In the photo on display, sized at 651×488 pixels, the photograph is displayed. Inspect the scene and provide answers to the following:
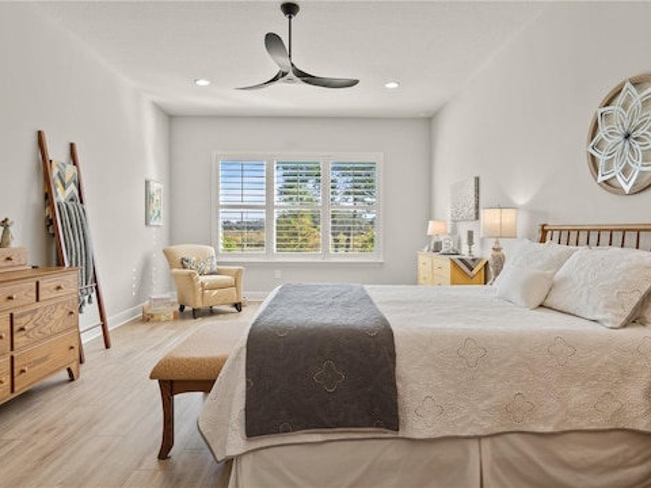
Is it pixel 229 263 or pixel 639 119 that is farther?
pixel 229 263

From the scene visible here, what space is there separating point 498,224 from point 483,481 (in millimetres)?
2390

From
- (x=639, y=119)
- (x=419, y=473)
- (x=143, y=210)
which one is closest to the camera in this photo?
(x=419, y=473)

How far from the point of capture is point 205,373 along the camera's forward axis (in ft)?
6.45

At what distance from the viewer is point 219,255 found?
21.3ft

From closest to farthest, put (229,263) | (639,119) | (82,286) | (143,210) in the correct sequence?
1. (639,119)
2. (82,286)
3. (143,210)
4. (229,263)

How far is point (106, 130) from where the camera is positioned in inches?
179

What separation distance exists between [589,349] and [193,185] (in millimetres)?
5749

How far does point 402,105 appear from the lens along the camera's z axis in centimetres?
575

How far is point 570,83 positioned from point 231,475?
3.18m

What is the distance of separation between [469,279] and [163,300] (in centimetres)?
347

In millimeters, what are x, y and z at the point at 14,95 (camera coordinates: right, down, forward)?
(-2307, -1101, 3210)

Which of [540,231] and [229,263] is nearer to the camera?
[540,231]

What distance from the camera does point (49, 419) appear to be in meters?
2.47

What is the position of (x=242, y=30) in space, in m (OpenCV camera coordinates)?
(-0.71, -1.82, 3.68)

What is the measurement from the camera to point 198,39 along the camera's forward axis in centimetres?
386

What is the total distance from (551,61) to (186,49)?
3.14m

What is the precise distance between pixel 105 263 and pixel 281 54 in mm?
2874

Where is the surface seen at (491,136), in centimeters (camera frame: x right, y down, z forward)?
(165, -107, 429)

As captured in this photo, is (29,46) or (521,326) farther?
(29,46)

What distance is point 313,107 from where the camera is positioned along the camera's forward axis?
588 cm

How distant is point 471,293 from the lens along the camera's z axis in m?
2.79

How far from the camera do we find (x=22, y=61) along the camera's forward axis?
10.8ft
